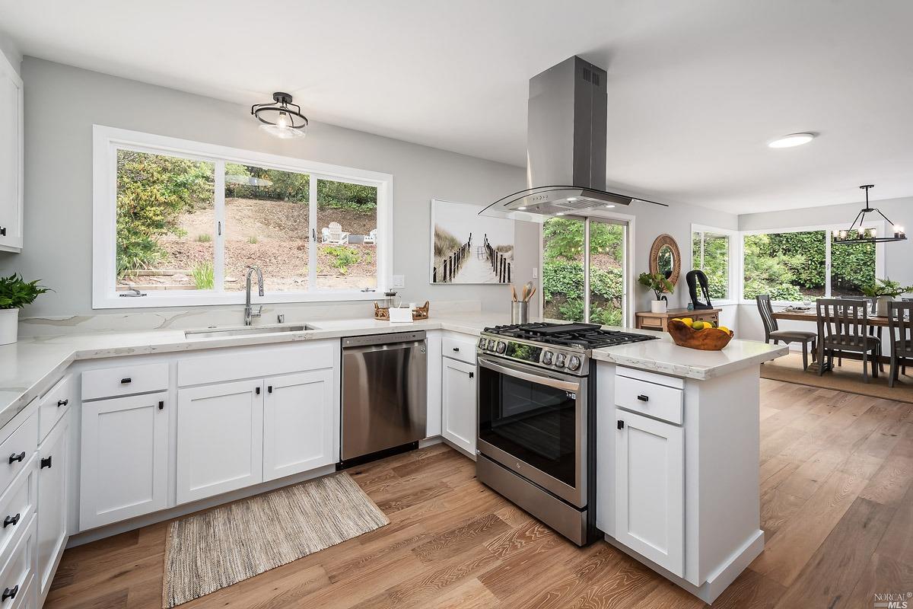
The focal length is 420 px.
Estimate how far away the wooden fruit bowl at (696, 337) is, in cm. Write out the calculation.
Opposite edges: (667, 327), (733, 337)
Physical size ≈ 29.6 cm
Size in the image = sqrt((733 - 667)^2 + (337 - 327)^2) = 67 px
Depth = focal length * physical size / size in the image = 420 * 29.6 / 67 = 185.6 cm
